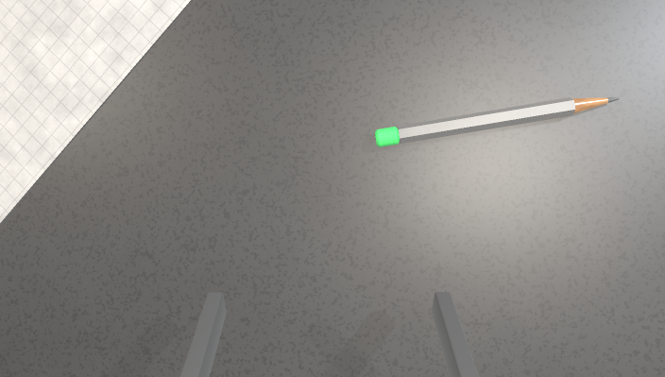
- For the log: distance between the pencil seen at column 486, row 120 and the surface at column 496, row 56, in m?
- About 0.028 m, straight-line.
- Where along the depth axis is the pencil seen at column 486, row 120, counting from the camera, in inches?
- Its depth is about 7.0 in.
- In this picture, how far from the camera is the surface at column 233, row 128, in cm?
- The camera is 19.4 cm from the surface at column 233, row 128.
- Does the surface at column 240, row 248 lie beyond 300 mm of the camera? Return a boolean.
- false
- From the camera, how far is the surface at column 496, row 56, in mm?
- Around 184 mm.
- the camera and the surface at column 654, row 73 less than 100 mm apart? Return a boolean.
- false
